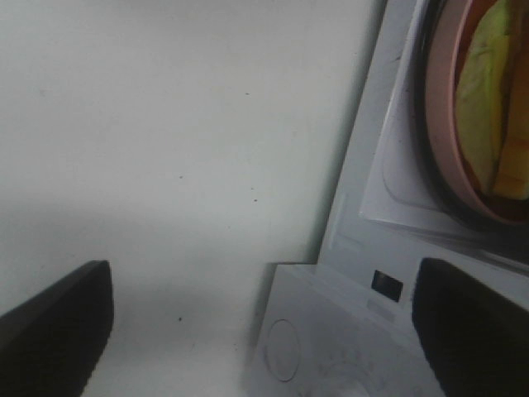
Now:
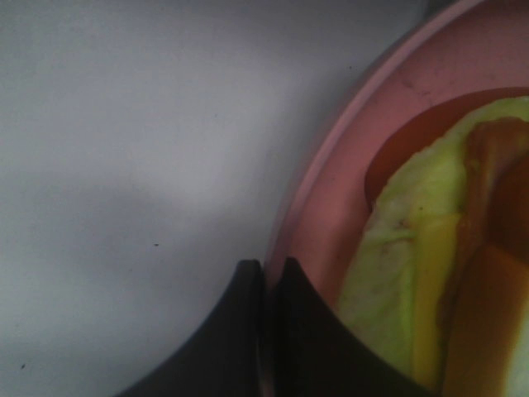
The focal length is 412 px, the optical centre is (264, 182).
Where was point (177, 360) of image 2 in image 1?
on the gripper
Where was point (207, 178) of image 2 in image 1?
[276, 43]
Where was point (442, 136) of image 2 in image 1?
out of view
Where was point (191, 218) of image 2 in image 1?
[269, 73]
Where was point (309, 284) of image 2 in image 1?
on the gripper
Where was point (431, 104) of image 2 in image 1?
out of view
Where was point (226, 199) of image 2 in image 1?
[289, 58]
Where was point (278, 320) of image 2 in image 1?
on the gripper
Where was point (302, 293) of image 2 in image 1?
on the gripper
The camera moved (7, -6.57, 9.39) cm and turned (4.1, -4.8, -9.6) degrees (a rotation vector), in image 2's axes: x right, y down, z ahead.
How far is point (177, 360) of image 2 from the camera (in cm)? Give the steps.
Same point in image 1: it moves with the camera, so can't triangulate
Estimated depth ≈ 7.0 cm
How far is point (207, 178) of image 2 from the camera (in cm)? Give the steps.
Same point in image 1: (276, 43)
Lens distortion: small
Corrected for the turn = (276, 43) rotated by (-4.1, 4.8, 9.6) degrees = (330, 81)
Disparity in x = 330 − 207 = 123 px
Pixels from centre = 330 − 264 = 66 px
Depth = (focal length × move right − pixels from centre × move ahead) / disparity = (412 × 7 − 66 × 9.39) / 123 = (2884 − 619.74) / 123 = 2264.26 / 123 = 18.4 cm
